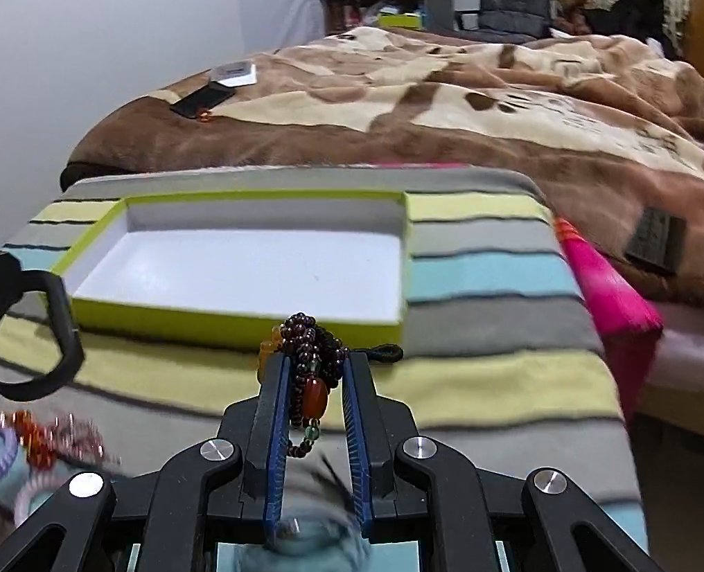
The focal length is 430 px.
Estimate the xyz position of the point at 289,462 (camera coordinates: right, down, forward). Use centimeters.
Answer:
(-3.0, 9.1, 20.3)

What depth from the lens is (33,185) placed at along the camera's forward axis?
1.24 m

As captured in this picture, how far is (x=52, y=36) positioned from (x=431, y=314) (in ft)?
5.44

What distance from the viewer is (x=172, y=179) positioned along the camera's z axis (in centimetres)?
47.5

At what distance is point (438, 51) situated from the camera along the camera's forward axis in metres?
1.21

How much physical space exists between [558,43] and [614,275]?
3.848 feet

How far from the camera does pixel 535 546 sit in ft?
0.18

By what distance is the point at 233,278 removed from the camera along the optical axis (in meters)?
0.32

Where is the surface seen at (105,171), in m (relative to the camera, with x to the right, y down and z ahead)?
(-0.528, -0.244, 0.785)

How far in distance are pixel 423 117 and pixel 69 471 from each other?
2.559 feet

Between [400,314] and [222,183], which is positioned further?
[222,183]

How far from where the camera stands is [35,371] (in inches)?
9.69

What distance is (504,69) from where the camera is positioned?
978 mm

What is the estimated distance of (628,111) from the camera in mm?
783

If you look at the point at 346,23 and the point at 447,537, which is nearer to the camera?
the point at 447,537

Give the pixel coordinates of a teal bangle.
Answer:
[309,557]

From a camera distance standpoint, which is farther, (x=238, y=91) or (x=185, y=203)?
(x=238, y=91)

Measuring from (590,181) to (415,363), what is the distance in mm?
485

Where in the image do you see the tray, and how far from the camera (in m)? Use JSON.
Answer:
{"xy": [231, 324], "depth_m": 0.249}
